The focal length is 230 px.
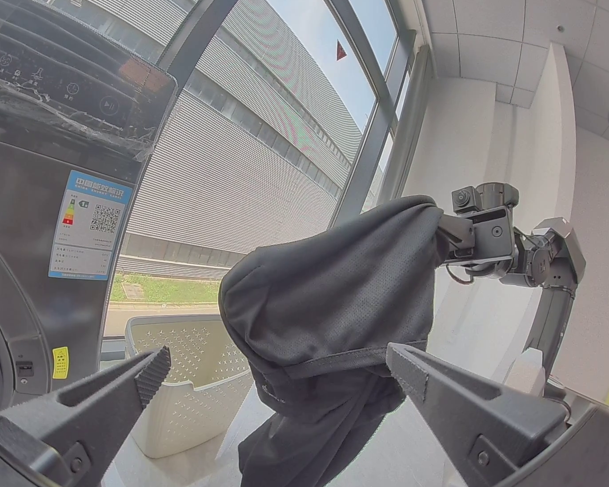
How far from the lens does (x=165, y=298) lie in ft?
2.641

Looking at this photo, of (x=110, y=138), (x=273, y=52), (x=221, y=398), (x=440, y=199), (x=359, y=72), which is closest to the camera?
(x=110, y=138)

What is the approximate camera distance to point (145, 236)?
25.65 inches

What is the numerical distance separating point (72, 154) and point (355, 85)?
146.1 cm

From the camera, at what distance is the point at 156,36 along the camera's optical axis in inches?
17.33

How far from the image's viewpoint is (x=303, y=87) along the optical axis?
3.029 feet

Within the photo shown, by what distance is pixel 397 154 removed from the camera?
1.668 meters

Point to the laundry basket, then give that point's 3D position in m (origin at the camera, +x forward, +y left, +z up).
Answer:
(193,377), at (0.713, 0.389, -0.492)

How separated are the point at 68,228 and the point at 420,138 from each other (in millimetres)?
2314

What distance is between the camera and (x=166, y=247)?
2.410 ft

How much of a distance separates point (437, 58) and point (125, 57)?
8.358 ft

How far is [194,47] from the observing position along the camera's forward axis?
0.472 m

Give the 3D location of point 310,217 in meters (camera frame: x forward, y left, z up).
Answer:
(1.373, -0.034, 0.156)

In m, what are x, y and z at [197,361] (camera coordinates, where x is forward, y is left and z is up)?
(0.710, 0.366, -0.421)

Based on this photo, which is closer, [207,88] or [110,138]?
[110,138]

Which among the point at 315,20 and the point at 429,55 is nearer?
the point at 315,20

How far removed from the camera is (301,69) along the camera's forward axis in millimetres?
868

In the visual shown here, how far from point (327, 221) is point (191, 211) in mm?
971
